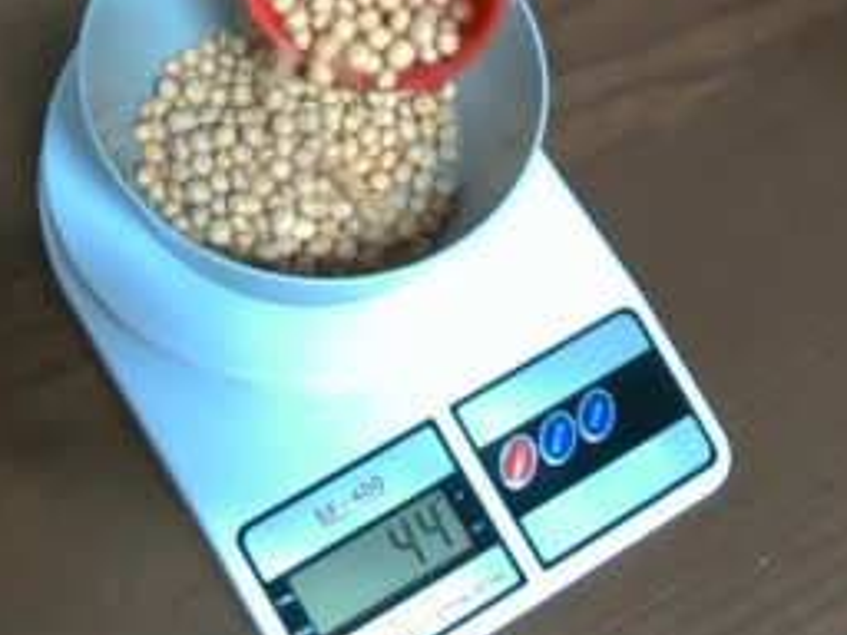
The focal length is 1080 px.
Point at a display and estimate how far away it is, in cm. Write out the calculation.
Pixel: (418, 537)
Edge pixels: (305, 606), (457, 517)
Apparent size = √((457 − 305)² + (606 − 517)²) = 176 px
True size ≈ 5.1 cm
Depth = focal length × true size ÷ apparent size = 1080 × 5.1 ÷ 176 = 31.3 cm
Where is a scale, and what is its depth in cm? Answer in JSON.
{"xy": [431, 438], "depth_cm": 31.5}
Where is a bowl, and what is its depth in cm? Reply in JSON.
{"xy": [167, 1], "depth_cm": 29.7}
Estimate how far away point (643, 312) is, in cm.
33.2
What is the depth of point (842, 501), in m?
0.345
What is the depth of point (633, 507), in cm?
32.1
